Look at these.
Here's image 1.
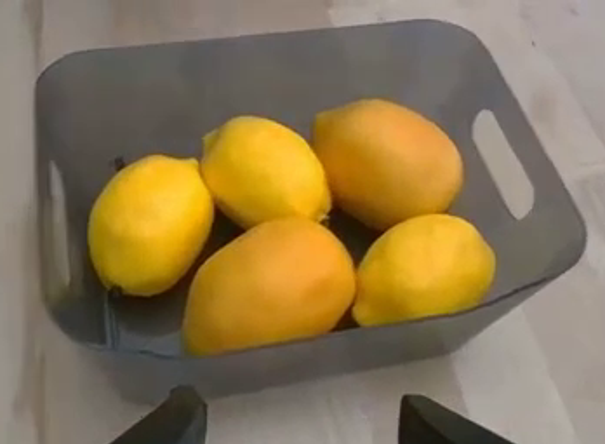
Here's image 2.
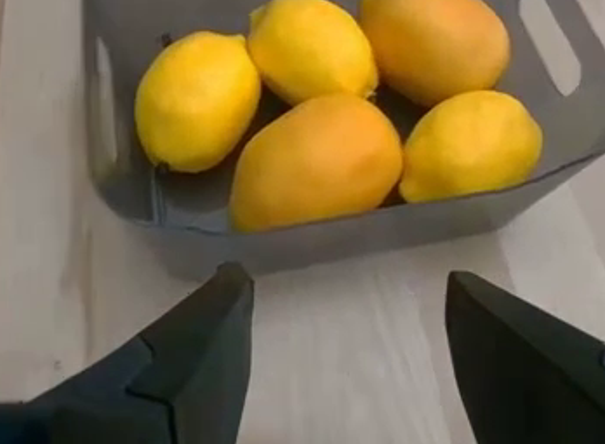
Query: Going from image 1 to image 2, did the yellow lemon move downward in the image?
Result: no
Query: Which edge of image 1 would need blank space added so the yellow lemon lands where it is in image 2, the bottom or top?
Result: bottom
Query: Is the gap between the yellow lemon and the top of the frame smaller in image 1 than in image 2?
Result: no
